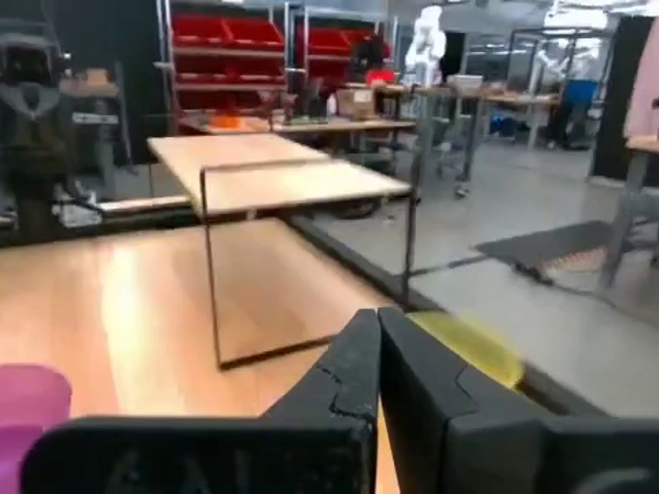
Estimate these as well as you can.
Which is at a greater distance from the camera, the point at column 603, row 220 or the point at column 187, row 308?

the point at column 603, row 220

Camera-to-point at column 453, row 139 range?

14.8 feet

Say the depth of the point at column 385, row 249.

9.7 feet

